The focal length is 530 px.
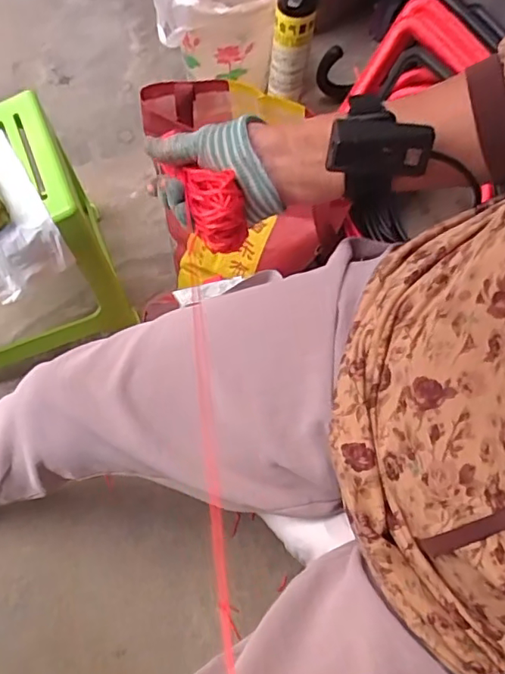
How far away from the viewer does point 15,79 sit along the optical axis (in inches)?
45.94

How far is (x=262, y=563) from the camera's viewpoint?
76.4 centimetres

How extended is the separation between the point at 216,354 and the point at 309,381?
7.5 centimetres

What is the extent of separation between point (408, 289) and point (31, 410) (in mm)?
335

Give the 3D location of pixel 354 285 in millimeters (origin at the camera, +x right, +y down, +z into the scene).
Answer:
(78, -37, 433)

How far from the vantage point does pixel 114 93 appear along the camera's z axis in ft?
3.694

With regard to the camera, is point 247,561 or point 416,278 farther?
point 247,561

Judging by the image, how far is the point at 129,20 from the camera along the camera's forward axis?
1.203 metres

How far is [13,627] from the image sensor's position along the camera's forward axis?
0.720 meters

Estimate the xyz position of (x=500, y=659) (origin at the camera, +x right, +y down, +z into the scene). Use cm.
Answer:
(13.6, 17.9, 28.6)

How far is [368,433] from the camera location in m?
0.345

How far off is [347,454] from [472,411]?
9.3 cm

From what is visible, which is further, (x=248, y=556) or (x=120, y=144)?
(x=120, y=144)

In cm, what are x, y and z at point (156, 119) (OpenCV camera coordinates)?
(-13.1, -28.4, 73.6)

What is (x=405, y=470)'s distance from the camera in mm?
300

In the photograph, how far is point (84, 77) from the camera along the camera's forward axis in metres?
1.138

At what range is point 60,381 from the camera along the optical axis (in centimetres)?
47.1

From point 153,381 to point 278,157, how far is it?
0.683 feet

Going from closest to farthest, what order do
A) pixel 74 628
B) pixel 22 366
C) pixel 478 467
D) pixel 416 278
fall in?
pixel 478 467 < pixel 416 278 < pixel 74 628 < pixel 22 366

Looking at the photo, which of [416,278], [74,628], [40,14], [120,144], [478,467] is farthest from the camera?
[40,14]

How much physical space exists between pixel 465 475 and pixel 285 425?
0.505ft

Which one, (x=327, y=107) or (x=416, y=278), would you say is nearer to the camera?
(x=416, y=278)

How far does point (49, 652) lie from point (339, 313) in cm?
67.2
